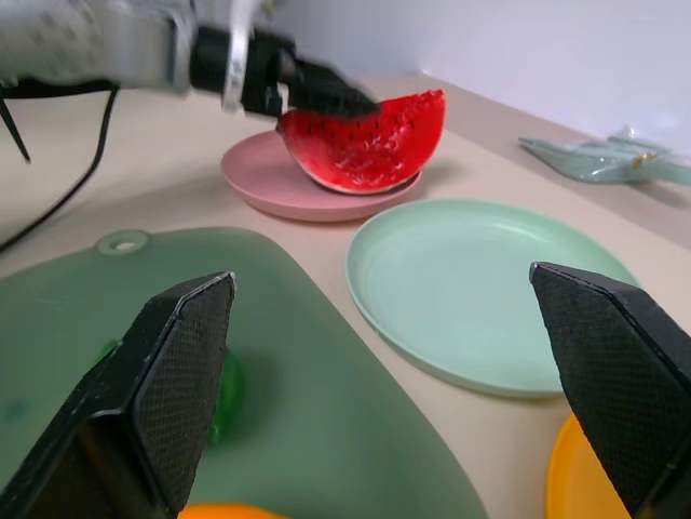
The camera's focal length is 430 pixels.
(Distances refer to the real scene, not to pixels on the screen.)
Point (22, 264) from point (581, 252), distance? Approximately 41.9 centimeters.
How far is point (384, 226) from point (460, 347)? Approximately 12.9 centimeters.
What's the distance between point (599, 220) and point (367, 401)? Approximately 32.1 centimeters.
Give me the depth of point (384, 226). Approximately 35.0 centimeters.
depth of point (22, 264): Approximately 30.7 centimeters.
